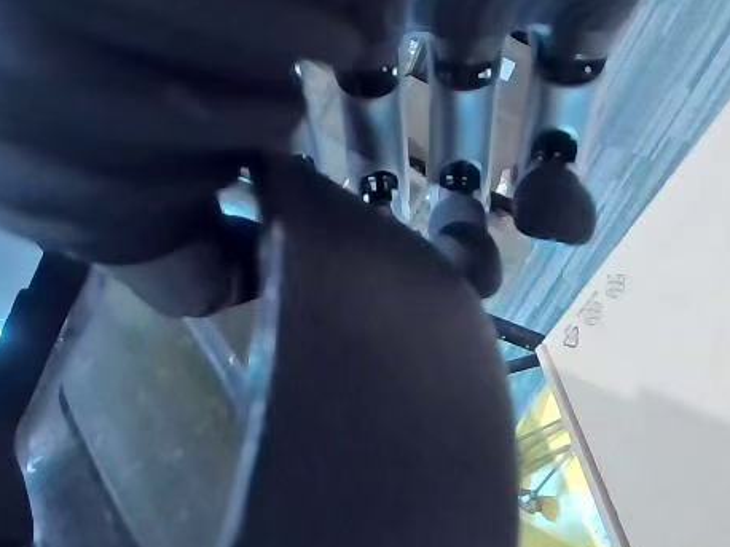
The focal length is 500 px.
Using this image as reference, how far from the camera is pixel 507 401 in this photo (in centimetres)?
7.3

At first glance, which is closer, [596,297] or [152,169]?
[152,169]

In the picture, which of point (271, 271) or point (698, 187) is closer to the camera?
point (271, 271)

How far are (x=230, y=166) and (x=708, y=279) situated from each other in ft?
1.223

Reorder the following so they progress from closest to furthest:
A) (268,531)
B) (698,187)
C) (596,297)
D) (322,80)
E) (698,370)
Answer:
(268,531) < (322,80) < (698,370) < (698,187) < (596,297)

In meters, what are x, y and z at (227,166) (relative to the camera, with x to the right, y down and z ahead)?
(-0.018, -0.014, 0.065)

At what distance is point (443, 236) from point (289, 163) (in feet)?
0.173

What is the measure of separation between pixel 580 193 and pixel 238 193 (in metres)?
0.082

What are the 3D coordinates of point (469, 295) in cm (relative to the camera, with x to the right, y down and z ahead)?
(1.6, 0.3, 7.6)

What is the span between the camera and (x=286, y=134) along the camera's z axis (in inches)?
2.70

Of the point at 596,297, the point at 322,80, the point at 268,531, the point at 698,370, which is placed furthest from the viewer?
the point at 596,297

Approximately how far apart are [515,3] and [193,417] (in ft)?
0.299

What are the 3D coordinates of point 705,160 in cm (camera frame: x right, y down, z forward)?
(26.4, -8.8, 38.3)

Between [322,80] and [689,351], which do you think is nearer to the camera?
[322,80]

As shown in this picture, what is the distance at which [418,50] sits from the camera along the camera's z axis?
0.140 m

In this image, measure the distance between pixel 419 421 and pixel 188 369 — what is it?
5.3 centimetres

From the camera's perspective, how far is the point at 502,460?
68 mm

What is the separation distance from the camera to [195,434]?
0.094 meters

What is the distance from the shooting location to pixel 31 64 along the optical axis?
49 millimetres

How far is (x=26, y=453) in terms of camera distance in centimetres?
12.2

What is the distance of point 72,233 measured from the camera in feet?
0.222

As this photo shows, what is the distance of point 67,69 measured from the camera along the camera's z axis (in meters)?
0.050

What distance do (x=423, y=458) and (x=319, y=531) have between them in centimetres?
1.5
